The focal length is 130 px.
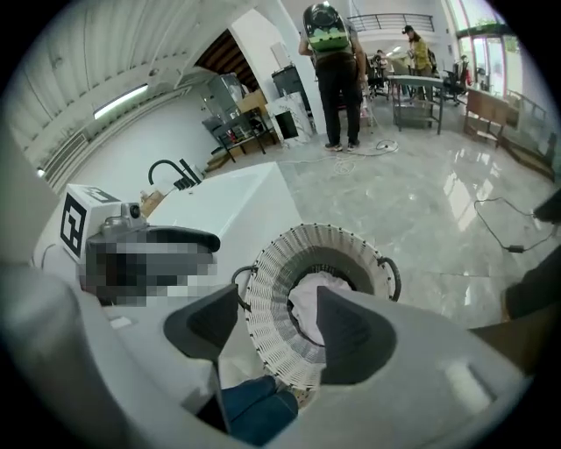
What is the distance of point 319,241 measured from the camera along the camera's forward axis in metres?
0.477

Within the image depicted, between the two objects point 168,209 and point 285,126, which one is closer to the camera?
point 168,209

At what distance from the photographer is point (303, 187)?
1.261 m

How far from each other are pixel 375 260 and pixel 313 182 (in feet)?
3.494

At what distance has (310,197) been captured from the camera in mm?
1128

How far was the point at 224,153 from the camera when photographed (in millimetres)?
3454

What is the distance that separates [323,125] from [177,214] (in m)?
2.428

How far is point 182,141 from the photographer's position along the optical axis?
120.99 inches

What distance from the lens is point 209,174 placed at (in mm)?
3428

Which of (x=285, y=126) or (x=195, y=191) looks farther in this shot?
(x=285, y=126)

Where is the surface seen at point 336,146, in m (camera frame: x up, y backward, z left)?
(0.934, -1.428, -0.730)

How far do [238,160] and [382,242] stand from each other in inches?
126.47

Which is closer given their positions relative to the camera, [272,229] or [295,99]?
[272,229]

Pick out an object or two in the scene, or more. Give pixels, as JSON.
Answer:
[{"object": "white woven basket", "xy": [267, 307]}]

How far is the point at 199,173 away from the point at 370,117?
13.790 ft

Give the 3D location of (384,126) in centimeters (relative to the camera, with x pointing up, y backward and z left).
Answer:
(147.3, -145.3, -166.4)

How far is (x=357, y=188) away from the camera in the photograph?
97.8 cm

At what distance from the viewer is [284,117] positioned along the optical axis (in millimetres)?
1722
